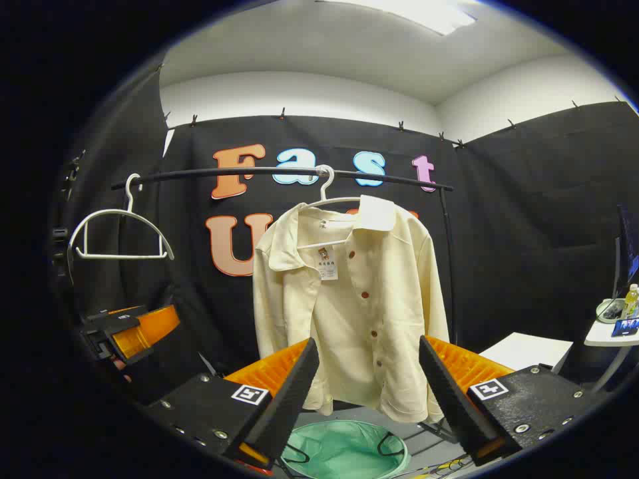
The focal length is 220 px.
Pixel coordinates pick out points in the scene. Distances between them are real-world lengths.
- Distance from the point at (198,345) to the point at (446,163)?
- My estimate is 2.14 meters.
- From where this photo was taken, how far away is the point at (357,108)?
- 1.95 meters.
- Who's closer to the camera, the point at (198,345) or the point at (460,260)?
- That would be the point at (198,345).
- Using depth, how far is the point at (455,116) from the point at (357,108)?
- I'd say 1.33 meters.
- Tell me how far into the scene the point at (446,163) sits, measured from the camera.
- It's 1.36 meters away.
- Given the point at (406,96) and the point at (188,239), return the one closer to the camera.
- The point at (188,239) is closer.
